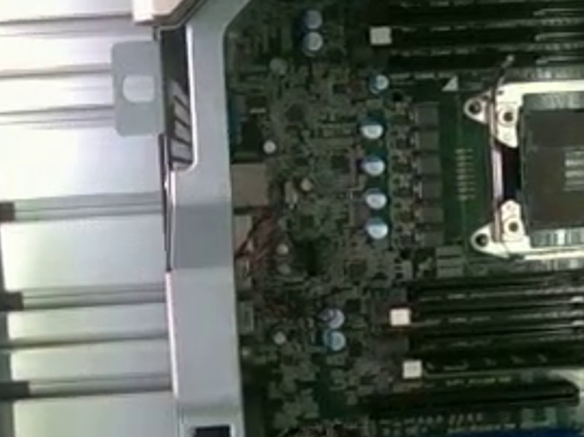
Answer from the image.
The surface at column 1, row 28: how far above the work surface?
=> About 0.0 inches
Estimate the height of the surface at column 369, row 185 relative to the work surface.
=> About 0.7 inches
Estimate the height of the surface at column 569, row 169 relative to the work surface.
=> About 0.6 inches
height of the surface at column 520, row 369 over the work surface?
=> About 0.7 inches
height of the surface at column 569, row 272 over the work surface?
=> About 0.6 inches
